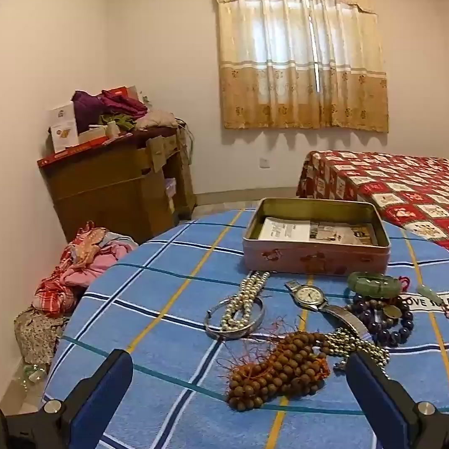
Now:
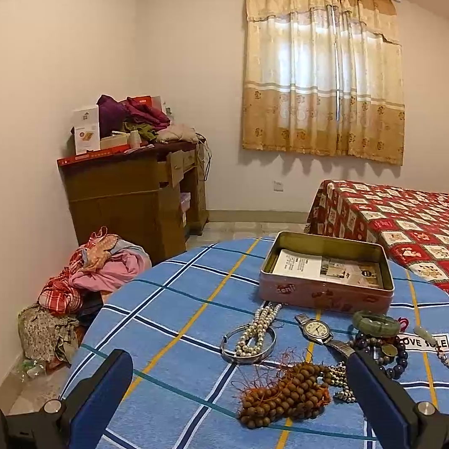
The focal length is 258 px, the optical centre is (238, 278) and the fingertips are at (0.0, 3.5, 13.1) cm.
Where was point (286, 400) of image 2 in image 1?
[278, 376]
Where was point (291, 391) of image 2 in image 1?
[283, 365]
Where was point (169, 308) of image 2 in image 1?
[150, 288]
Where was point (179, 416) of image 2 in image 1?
[161, 403]
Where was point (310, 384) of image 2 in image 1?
[305, 356]
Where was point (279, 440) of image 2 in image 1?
[274, 422]
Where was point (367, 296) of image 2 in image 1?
[362, 255]
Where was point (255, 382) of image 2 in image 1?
[243, 358]
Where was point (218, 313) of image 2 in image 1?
[202, 288]
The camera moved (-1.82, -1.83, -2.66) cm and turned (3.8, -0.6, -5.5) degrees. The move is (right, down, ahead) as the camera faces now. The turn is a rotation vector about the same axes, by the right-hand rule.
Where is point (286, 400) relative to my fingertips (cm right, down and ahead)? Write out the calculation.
In image 1: (278, 376)
Lens distortion: too large to triangulate
Depth: about 21.3 cm
Right of the camera: about 4.3 cm
Down from the camera: about 11.2 cm
Offset = (right, down, depth) - fingertips = (4.3, 11.2, 21.3) - (0.0, 3.5, 13.1) = (4.3, 7.7, 8.2) cm
Between the fingers? no
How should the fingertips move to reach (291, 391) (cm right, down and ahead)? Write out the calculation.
In image 1: (283, 365)
Lens distortion: too large to triangulate
Depth: about 21.8 cm
Right of the camera: about 4.9 cm
Down from the camera: about 10.4 cm
Offset = (right, down, depth) - fingertips = (4.9, 10.4, 21.8) - (0.0, 3.5, 13.1) = (4.9, 6.9, 8.7) cm
Between the fingers? no
